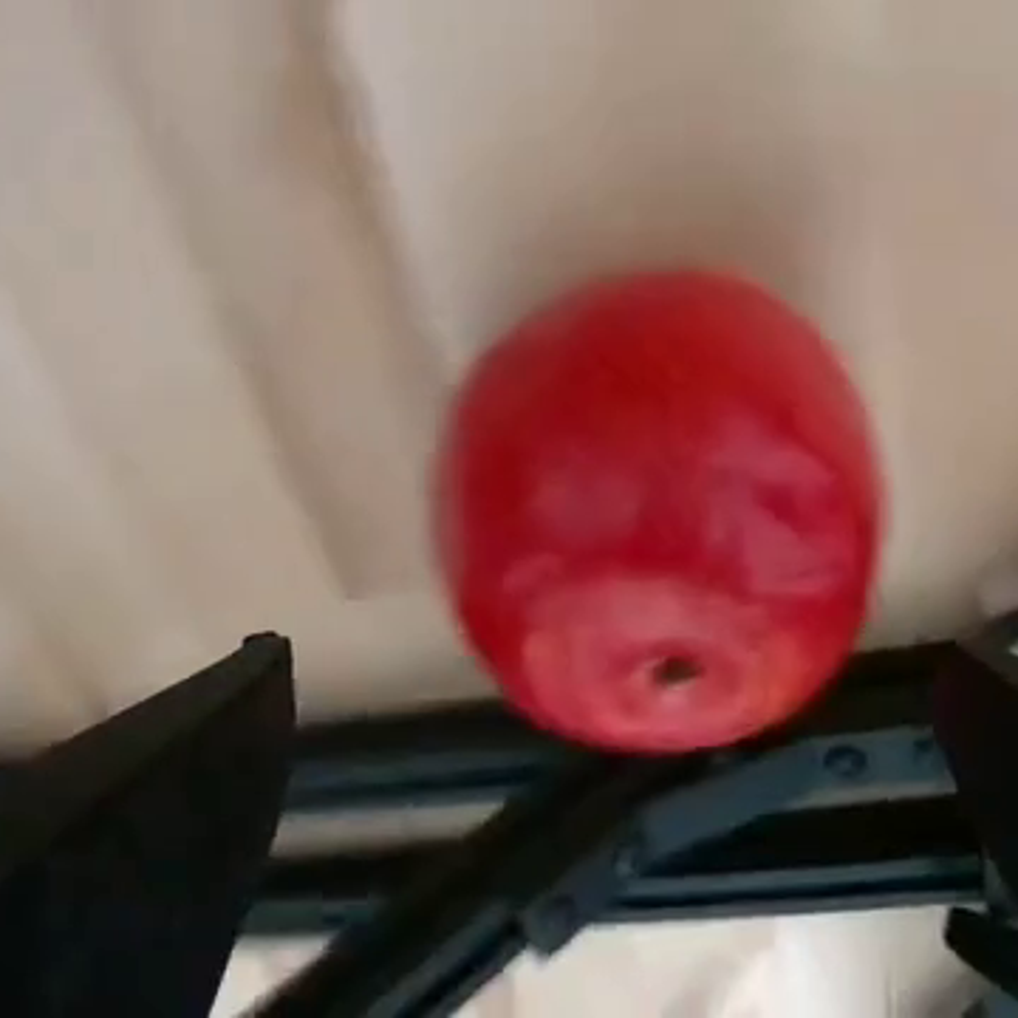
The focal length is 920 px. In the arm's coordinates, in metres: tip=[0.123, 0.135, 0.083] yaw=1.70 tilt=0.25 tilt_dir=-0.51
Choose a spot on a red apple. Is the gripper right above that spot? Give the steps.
Red apple: at (665, 510)
Where the gripper would land: (640, 557)
Error right in the picture ≈ 0.003 m
Error up in the picture ≈ 0.006 m
Picture right, in the arm's axes = (cos(yaw), sin(yaw)) = (cos(1.70), sin(1.70)) = (-0.129, 0.992)
Picture up, in the arm's axes = (-sin(yaw), cos(yaw)) = (-0.992, -0.129)
Move = error right × picture right + error up × picture up = 0.003 × (-0.129, 0.992) + 0.006 × (-0.992, -0.129) = (-0.006, 0.002) m
Goal = tip + move = (0.123, 0.135) + (-0.006, 0.002) = (0.117, 0.137) m
Length of the move = √((-0.006)² + 0.002²) = 0.006 m
Lined up (within 0.02 m)? 0.006 < 0.02, so yes
